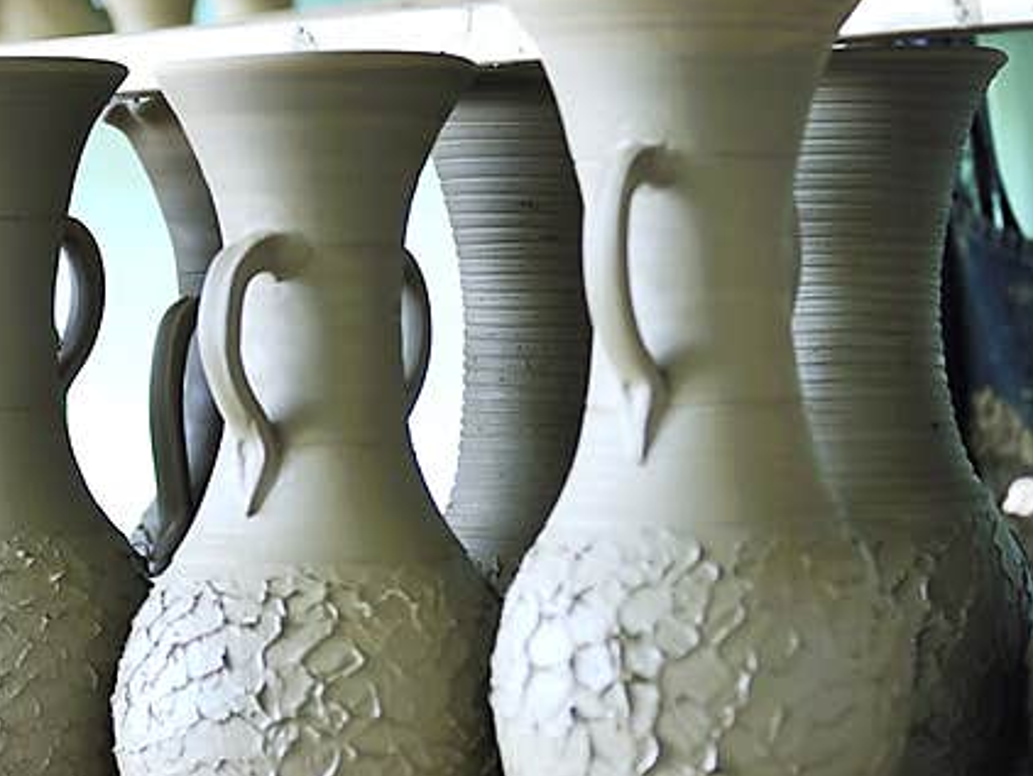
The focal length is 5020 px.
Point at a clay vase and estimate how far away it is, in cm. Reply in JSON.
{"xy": [693, 476], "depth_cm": 174.2}
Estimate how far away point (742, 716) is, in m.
1.714
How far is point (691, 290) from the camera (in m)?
1.747
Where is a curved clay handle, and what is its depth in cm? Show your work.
Location: (618, 290)
Edge pixels: (622, 140), (635, 461)
Apparent size = √((635 - 622)² + (461 - 140)²) = 321 px
True size ≈ 11.1 cm
Distance = focal length × true size / apparent size = 5020 × 11.1 / 321 = 173.6 cm
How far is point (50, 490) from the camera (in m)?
1.888
